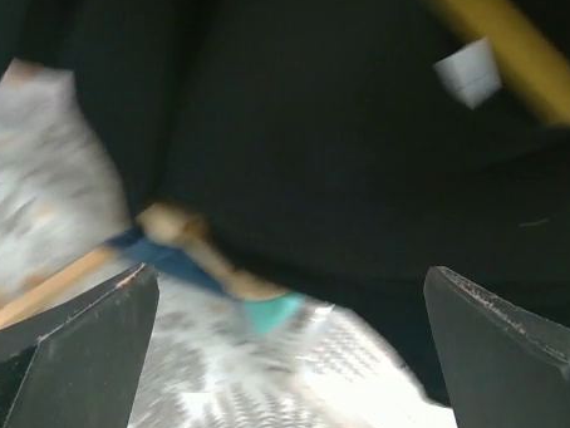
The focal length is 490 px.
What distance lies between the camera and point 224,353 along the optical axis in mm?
547

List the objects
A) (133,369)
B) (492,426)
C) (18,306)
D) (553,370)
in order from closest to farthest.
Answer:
(553,370)
(492,426)
(133,369)
(18,306)

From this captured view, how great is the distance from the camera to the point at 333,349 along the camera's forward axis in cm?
59.6

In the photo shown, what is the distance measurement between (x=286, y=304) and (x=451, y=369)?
0.485 m

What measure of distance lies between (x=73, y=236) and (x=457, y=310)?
19.83 inches

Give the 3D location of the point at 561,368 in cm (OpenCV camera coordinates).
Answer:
(4.2, 2.3, 7.3)

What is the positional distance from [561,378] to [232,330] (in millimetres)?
514

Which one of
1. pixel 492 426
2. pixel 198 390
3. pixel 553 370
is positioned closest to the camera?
pixel 553 370

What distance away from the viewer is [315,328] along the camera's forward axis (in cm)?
60.1

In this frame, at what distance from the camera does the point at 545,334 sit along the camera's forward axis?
0.294ft

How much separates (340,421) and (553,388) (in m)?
0.527

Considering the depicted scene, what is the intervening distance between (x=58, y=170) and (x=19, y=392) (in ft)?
1.798

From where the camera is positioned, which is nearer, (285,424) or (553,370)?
(553,370)

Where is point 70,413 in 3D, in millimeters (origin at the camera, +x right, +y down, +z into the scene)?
(-41, 39, 95)

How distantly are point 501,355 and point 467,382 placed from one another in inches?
0.87

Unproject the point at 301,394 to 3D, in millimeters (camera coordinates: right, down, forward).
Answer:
(19, 206, 558)

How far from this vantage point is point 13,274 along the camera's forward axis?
498mm

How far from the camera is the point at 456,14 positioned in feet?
0.692

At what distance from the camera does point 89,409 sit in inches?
4.07

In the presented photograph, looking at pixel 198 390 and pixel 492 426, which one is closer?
pixel 492 426

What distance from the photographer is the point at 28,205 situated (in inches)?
21.25

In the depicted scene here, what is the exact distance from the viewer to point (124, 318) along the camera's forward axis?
0.407ft

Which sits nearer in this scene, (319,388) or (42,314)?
(42,314)
